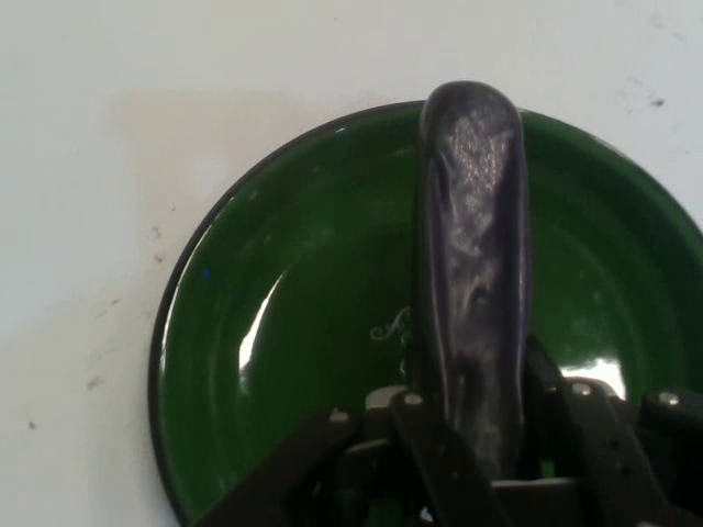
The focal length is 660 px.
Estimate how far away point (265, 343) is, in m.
0.283
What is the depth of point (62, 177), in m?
0.326
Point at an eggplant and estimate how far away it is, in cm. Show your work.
Position in the image: (469, 273)
Edge pixels: (420, 279), (530, 279)
Size in pixels = 530 - 420 = 110 px
Real size ≈ 2.9 cm
Distance from the camera = focal length · real size / size in pixels = 660 · 2.9 / 110 = 17.4 cm
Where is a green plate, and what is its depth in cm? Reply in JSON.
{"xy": [275, 329], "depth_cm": 28.5}
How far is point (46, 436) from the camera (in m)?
0.279
